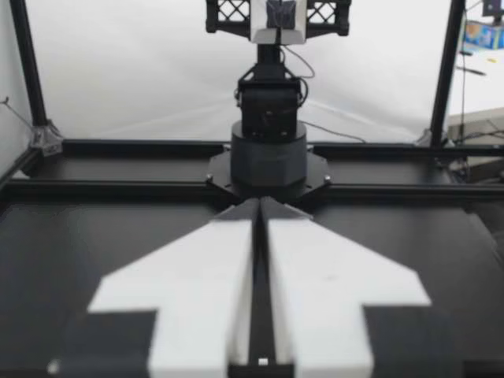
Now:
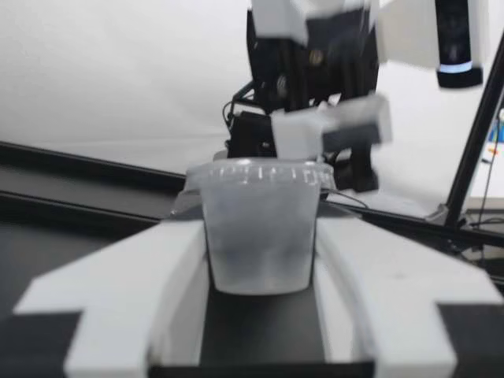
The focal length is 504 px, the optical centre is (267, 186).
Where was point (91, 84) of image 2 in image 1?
[125, 79]
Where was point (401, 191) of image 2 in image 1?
[394, 122]
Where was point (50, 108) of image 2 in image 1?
[97, 104]
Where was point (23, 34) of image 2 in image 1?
[64, 50]
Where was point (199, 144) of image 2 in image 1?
[221, 110]
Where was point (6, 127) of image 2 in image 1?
[67, 126]
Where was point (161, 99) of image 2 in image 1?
[183, 79]
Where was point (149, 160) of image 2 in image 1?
[183, 131]
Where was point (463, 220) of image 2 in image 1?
[445, 139]
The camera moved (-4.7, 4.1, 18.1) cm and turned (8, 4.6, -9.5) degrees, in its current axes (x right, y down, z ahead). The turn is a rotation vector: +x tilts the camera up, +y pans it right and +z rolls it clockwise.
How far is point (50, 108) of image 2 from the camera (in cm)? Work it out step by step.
In image 1: (97, 104)
Lens distortion: small
With the camera's turn undone = (97, 104) rotated by (-8, -4.6, 9.5) degrees = (64, 143)
Parallax in y = 143 - 108 = 35 px
Pixels from centre = 143 - 186 = -43 px
Depth = (focal length * move down - pixels from centre * move ahead) / parallax = (504 * 4.1 - (-43) * 18.1) / 35 = (2066.4 - (-778.3)) / 35 = 2844.7 / 35 = 81.3 cm
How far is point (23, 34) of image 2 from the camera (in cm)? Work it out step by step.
In image 1: (64, 50)
Lens distortion: small
With the camera's turn undone = (64, 50) rotated by (-8, -4.6, 9.5) degrees = (43, 85)
Parallax in y = 85 - 34 = 51 px
Pixels from centre = 85 - 186 = -101 px
Depth = (focal length * move down - pixels from centre * move ahead) / parallax = (504 * 4.1 - (-101) * 18.1) / 51 = (2066.4 - (-1828.1)) / 51 = 3894.5 / 51 = 76.4 cm
